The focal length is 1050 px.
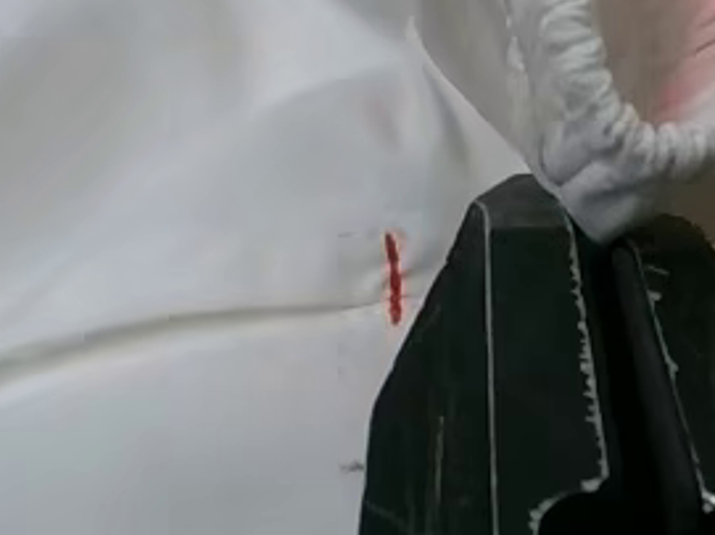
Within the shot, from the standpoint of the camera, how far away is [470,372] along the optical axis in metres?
0.065

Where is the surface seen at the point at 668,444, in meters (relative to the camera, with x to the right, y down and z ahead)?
(0.018, 0.010, 0.062)

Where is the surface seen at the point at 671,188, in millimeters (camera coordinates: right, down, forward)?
(22, -5, 70)

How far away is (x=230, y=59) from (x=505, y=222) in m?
0.074

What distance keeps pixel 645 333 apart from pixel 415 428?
0.63 inches

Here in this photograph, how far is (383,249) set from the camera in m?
0.117

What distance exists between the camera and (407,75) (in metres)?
0.121

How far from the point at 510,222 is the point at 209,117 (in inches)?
2.78

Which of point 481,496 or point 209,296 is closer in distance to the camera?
point 481,496

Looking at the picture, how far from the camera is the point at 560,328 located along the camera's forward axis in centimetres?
6.6

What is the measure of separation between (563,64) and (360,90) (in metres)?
0.055

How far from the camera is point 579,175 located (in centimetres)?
7.2

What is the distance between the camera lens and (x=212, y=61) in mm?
138

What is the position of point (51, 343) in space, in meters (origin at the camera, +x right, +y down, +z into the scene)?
(-0.036, 0.009, 0.131)

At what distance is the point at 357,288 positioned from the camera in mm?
118

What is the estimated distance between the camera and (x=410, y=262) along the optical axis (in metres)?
0.116

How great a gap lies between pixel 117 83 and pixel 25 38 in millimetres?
20

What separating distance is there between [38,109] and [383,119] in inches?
2.16

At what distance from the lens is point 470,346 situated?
0.216 feet
